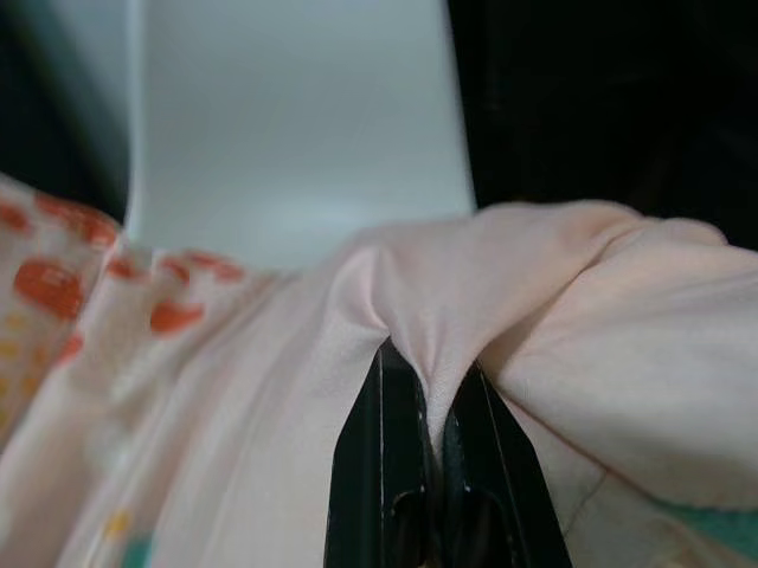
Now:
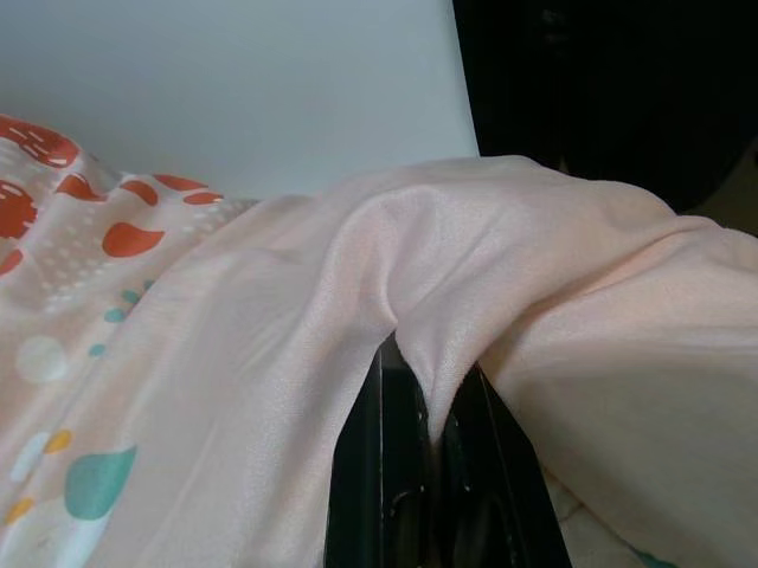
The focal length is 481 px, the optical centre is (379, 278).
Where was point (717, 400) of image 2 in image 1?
out of view
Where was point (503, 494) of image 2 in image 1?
on the gripper
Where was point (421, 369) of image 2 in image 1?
moved
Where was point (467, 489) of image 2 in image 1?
on the gripper
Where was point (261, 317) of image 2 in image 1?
hidden
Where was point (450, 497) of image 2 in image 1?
on the gripper
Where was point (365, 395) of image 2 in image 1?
on the gripper
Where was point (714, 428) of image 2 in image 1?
out of view
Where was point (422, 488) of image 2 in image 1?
on the gripper
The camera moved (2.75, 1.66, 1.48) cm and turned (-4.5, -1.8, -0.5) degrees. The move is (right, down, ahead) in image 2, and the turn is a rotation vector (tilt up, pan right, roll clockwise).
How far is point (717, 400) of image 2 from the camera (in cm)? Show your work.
Same point in image 1: out of view, so can't triangulate
Depth by eye ≈ 8.2 cm
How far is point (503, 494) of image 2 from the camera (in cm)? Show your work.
Same point in image 1: it moves with the camera, so can't triangulate
Depth by eye ≈ 6.7 cm
